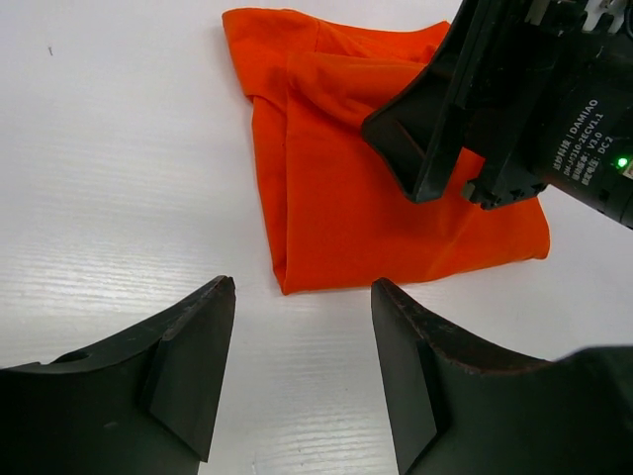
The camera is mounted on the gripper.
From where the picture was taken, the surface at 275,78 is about 27.5 cm away.
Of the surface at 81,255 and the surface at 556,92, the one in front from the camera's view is the surface at 556,92.
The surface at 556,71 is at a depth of 14.8 cm.
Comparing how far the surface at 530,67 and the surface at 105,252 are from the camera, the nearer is the surface at 530,67.
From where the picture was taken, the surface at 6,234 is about 22.8 cm away.
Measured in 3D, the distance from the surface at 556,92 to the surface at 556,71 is 0.9 cm.
